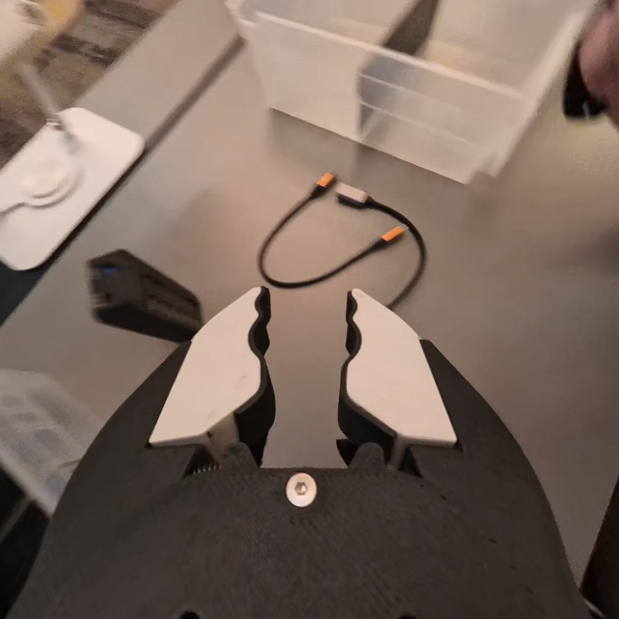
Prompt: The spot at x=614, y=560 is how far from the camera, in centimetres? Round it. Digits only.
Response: 21

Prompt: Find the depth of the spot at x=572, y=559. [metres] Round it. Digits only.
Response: 0.19

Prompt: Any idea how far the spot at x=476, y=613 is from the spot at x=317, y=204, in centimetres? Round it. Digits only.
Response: 31

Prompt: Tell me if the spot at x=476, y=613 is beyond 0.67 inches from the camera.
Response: Yes

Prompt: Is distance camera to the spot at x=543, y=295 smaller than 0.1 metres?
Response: No

